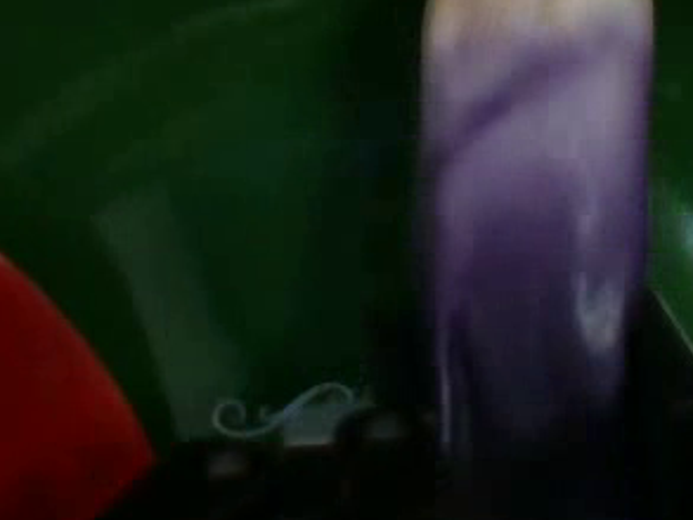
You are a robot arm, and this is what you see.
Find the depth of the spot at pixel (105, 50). 19.3 cm
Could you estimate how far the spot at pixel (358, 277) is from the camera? 20.8 cm
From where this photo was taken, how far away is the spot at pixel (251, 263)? 20.8 cm
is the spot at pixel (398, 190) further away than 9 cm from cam yep
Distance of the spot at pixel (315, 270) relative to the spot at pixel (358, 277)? 0.6 cm
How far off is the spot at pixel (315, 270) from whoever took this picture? 20.8 cm
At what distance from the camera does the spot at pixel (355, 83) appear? 20.3 cm
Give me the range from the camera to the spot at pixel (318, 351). 20.9 cm
